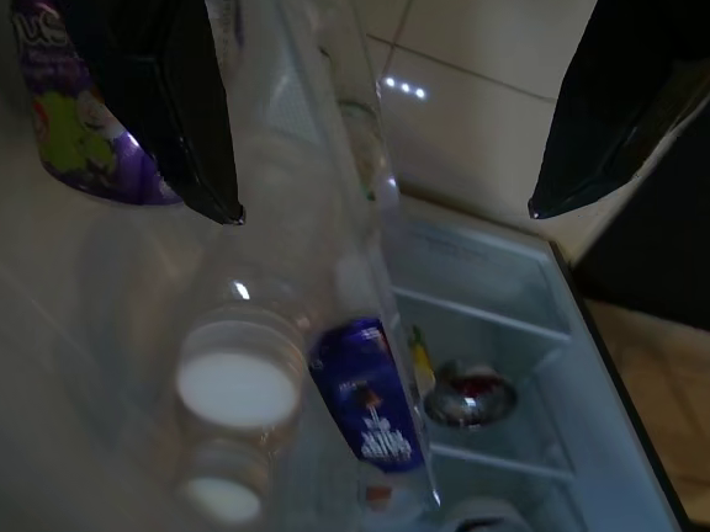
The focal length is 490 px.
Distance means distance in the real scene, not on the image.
distance from the spot at pixel (x=211, y=95) to the spot at pixel (x=399, y=53) = 0.697 m
the spot at pixel (x=604, y=250) or the spot at pixel (x=619, y=174) farther away = the spot at pixel (x=604, y=250)
closest to lens, the spot at pixel (x=399, y=53) or the spot at pixel (x=534, y=270) = the spot at pixel (x=399, y=53)
Euclidean distance the spot at pixel (x=619, y=174) to the spot at pixel (x=534, y=270) = 0.791 m
